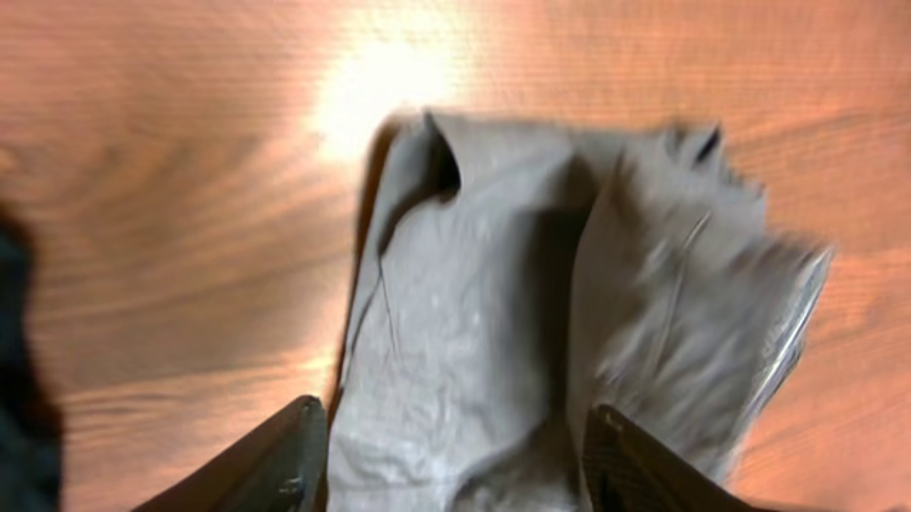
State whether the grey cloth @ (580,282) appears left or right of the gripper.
right
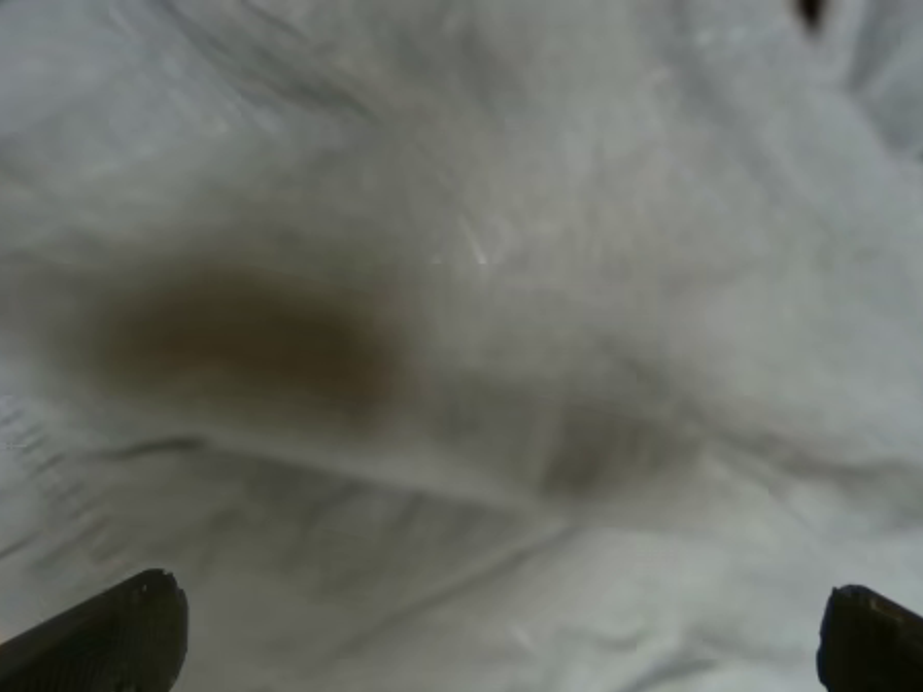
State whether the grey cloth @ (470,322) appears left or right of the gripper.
left
